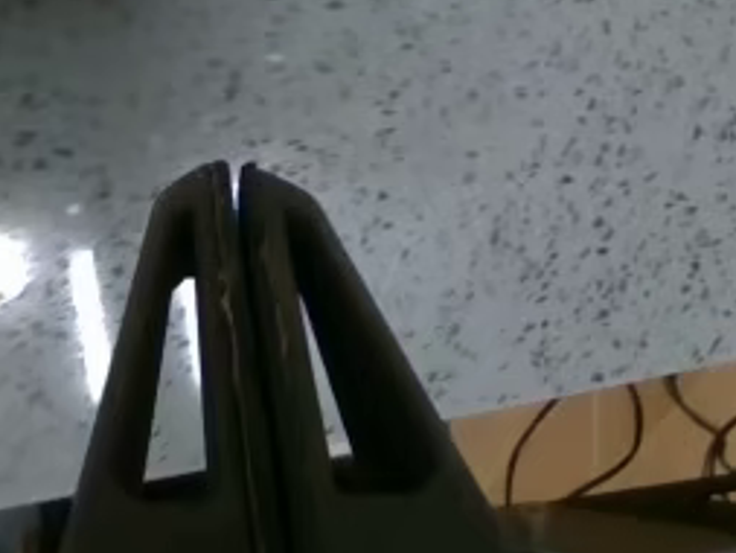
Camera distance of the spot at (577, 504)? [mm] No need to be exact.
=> ~391 millimeters
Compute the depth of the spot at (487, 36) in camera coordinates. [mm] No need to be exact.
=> ~236 millimeters
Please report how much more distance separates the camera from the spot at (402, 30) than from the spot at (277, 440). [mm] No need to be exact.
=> ~134 millimeters
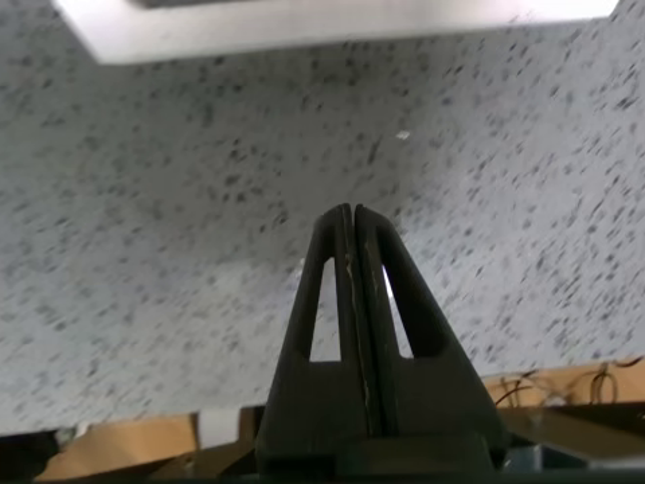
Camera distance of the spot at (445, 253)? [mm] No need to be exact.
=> ~165 millimeters
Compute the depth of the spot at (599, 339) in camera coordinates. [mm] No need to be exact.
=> ~184 millimeters
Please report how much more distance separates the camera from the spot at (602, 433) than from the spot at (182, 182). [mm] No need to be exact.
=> ~117 millimeters
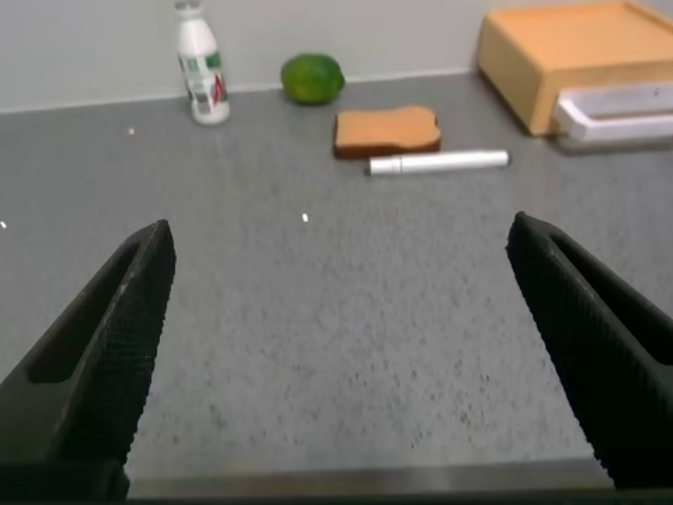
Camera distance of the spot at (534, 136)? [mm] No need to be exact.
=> ~526 millimeters
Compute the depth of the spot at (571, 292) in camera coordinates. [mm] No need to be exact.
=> ~92 millimeters
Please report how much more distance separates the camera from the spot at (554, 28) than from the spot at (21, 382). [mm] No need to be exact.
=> ~495 millimeters
